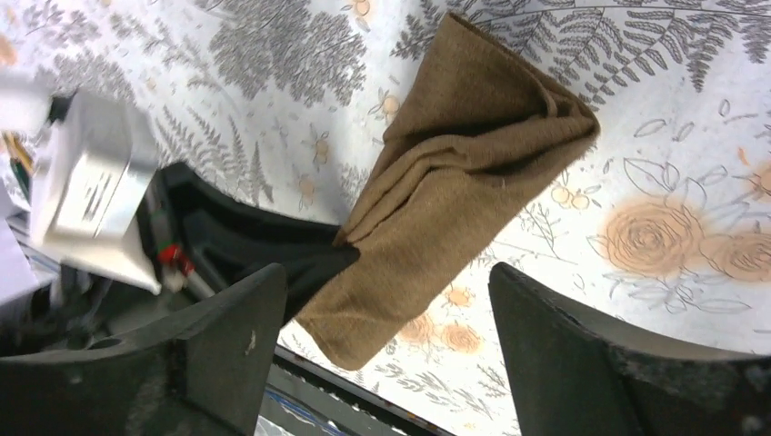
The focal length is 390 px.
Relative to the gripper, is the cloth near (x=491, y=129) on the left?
Nope

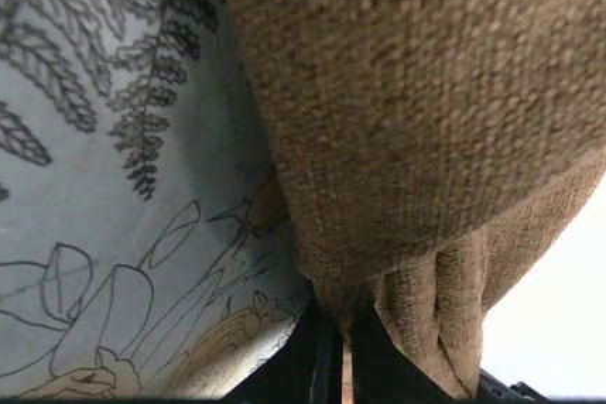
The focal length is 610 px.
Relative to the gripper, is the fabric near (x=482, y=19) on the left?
Nope

